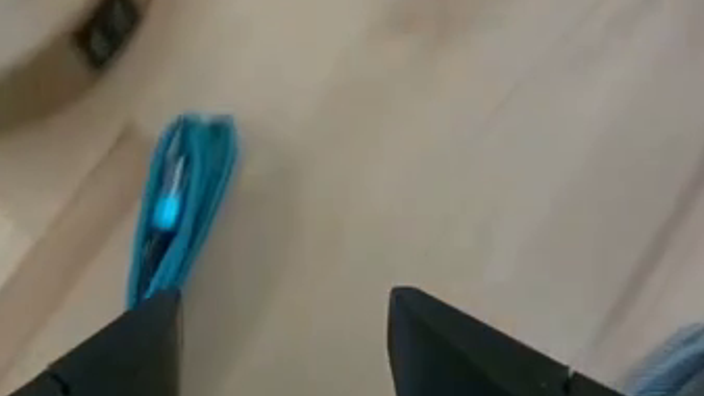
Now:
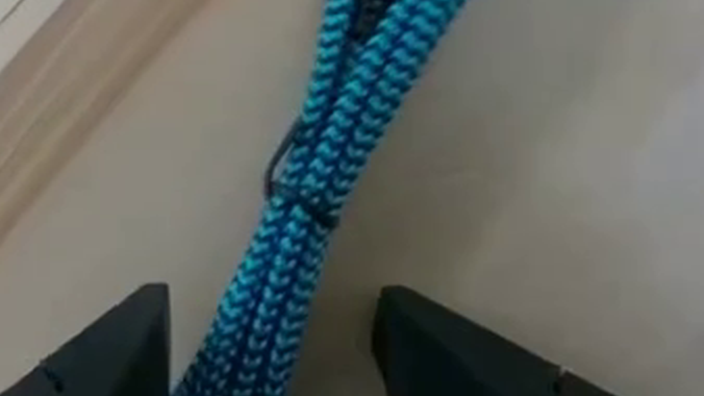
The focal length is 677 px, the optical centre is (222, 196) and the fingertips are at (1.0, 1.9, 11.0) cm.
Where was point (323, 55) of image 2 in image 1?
[128, 300]
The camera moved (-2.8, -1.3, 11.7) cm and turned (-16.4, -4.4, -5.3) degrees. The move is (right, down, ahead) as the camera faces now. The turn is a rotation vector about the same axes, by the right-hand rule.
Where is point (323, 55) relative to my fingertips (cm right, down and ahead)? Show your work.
Match in image 1: (128, 300)
Lens distortion: small
Corrected for the turn = (128, 300) rotated by (16.4, 4.4, 5.3) degrees = (181, 98)
Shift in x = 181 − 323 = -142 px
Pixels from centre = 181 − 222 = -41 px
Depth = (focal length × move right − pixels from centre × move ahead) ÷ shift = (677 × (-2.8) − (-41) × 11.7) ÷ (-142) = (-1895.6 − (-479.7)) ÷ (-142) = -1415.9 ÷ (-142) = 10.0 cm
Right of the camera = (x − centre x) × depth ÷ focal length = (323 − 222) × 10.0 ÷ 677 = 1.5 cm
Down from the camera = (y − centre y) × depth ÷ focal length = (55 − 196) × 10.0 ÷ 677 = -2.1 cm
From the fingertips = (right, down, depth) − fingertips = (1.5, -2.1, 10.0) − (1.0, 1.9, 11.0) = (0.5, -4.0, -1.0) cm
Would the fingertips close on that exact spot? no
